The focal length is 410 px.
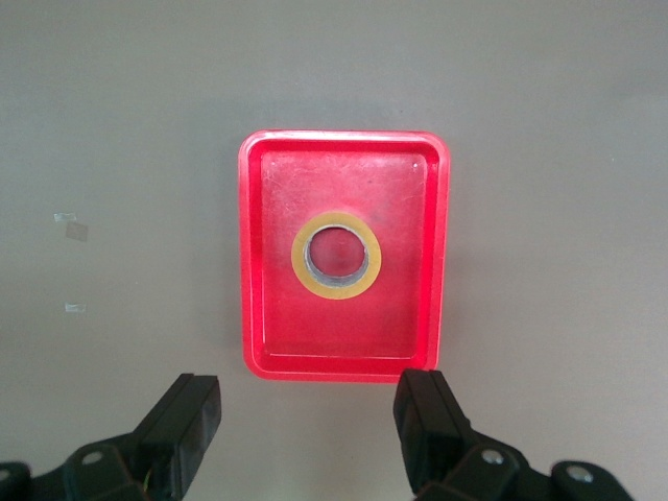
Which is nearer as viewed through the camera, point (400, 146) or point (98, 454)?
point (98, 454)

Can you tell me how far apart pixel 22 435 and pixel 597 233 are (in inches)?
34.94

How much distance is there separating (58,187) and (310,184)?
34.7 centimetres

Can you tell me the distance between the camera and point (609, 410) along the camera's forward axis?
57.5 cm

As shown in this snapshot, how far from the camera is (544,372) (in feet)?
1.864

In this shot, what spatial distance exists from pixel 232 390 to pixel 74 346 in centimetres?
24.1

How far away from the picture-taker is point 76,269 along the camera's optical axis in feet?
1.863

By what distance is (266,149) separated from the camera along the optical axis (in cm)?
52.7

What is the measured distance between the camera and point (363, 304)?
563 mm

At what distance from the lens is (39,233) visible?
0.561m

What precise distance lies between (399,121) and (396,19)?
0.124 metres

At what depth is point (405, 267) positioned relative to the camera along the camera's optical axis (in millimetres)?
552

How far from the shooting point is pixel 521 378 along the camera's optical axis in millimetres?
571

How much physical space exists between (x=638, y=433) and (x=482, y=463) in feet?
2.085

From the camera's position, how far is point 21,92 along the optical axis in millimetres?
531

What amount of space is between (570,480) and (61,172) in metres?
0.642

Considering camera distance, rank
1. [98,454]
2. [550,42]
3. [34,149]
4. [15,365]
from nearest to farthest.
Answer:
[98,454] → [550,42] → [34,149] → [15,365]

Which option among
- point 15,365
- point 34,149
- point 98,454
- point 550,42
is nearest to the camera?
point 98,454

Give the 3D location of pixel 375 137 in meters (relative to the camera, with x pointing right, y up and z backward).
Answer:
(0.048, 0.144, -0.506)

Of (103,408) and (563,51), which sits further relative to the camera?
(103,408)

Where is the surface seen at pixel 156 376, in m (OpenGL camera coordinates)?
(-0.266, -0.183, -0.591)

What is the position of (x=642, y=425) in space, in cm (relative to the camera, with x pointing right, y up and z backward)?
(44.0, -24.9, -57.6)

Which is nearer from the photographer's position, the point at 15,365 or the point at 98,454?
the point at 98,454
